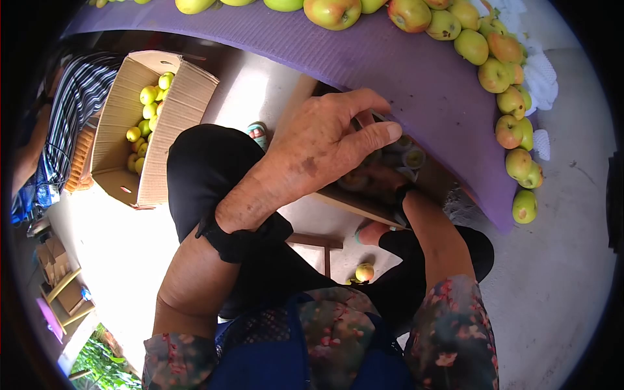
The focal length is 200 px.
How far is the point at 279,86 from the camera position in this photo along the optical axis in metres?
0.577

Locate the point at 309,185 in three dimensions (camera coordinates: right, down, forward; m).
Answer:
(-0.006, -0.012, 0.142)

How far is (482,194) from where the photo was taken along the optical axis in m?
0.257

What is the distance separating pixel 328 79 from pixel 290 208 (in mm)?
500

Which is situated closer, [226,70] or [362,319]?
[362,319]

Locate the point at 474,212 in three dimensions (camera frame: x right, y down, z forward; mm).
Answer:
(479, 34, 474)

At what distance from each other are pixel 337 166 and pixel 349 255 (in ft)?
2.142

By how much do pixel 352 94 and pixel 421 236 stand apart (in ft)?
0.871

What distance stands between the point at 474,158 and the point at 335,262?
62.1 cm

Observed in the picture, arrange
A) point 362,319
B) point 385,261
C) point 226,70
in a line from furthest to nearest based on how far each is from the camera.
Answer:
point 385,261 → point 226,70 → point 362,319

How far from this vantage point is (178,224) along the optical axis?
0.194 m

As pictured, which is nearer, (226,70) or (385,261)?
(226,70)

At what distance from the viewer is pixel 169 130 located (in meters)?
0.371

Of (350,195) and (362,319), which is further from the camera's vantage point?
(350,195)

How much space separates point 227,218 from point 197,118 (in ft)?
1.490

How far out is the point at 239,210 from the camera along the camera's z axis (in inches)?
5.69

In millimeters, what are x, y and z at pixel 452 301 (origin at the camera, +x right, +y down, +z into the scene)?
(153, 114, 169)

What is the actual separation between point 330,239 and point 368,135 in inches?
22.99

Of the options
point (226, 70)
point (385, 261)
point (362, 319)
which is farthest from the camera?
point (385, 261)

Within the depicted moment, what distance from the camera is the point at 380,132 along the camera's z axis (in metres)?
0.148

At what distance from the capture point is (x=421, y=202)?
1.097ft

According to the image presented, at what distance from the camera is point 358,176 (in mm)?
511

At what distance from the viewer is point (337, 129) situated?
0.138m
